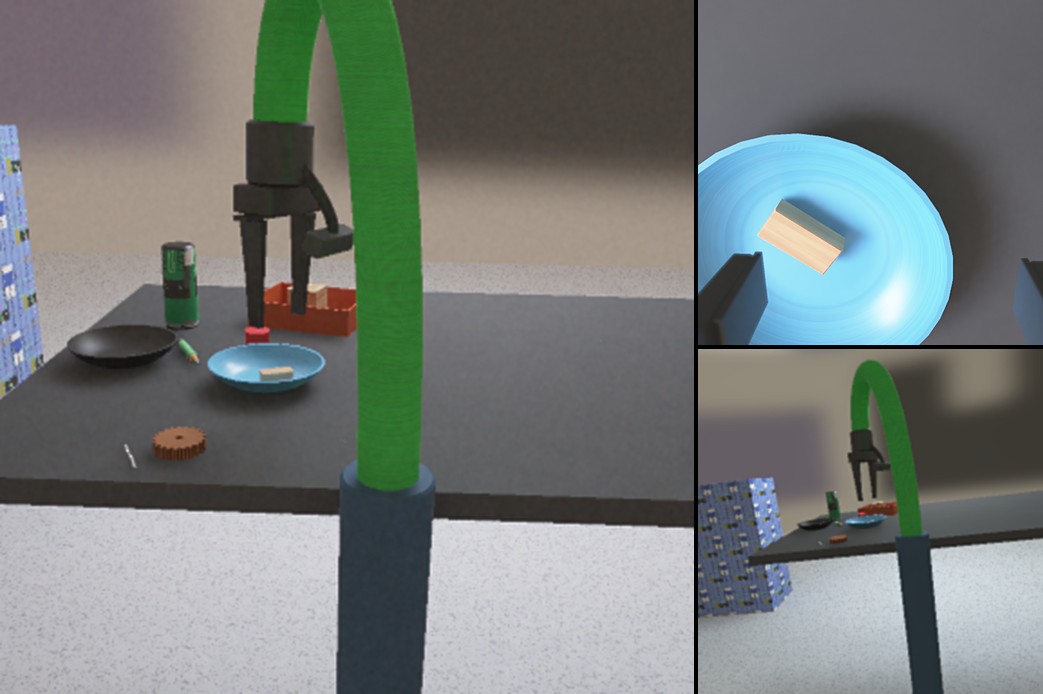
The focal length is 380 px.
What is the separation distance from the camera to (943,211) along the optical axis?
0.705ft

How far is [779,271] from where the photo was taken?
9.03 inches

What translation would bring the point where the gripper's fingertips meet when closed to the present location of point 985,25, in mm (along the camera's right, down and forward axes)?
(48, -100, 71)

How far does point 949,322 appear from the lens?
0.799 feet

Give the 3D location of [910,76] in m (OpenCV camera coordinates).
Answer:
(0.020, -0.047, 0.189)

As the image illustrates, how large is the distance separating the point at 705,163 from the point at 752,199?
0.127 ft

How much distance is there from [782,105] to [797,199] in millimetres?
51

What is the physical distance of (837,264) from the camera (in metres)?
0.23

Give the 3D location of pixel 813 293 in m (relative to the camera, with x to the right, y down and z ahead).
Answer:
(-0.035, 0.073, 0.234)

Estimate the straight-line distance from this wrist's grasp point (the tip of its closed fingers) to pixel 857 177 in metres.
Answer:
0.10

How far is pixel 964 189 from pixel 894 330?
0.09 metres

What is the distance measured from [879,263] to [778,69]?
0.12m

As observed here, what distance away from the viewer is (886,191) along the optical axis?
19.8 cm

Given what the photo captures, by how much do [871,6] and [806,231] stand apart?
116mm

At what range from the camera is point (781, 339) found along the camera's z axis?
0.23 meters

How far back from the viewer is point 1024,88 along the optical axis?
0.618ft

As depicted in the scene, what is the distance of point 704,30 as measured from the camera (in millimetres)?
186

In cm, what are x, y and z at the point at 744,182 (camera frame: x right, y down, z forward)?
(-6.5, 0.5, 20.2)

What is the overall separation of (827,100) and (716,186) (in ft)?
0.23

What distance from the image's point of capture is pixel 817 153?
0.616 ft
